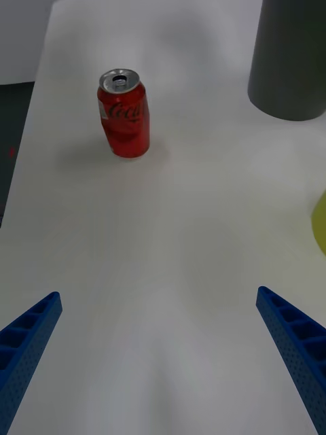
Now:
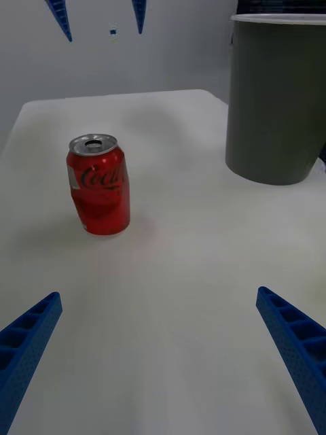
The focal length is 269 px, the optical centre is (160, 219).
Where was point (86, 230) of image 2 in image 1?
[113, 151]
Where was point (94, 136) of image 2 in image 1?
[120, 71]
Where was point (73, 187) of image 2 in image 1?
[102, 117]
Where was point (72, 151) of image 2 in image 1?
[101, 87]
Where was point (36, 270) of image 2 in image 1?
[75, 182]
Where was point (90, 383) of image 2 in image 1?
[112, 259]
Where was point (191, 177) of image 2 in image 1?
[210, 106]
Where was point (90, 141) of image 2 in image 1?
[117, 76]
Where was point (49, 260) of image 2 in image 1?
[84, 175]
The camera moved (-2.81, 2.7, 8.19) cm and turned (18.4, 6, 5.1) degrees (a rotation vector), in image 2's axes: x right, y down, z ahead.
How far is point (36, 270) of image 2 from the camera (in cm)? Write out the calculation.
Same point in image 1: (75, 182)
Lens distortion: small
Without the rotation = (75, 182) rotated by (-18.4, -6, -5.1) degrees = (42, 279)
Shift in y = 279 - 270 = 9 px, too small to triangulate
Depth by eye ~ 30.4 cm
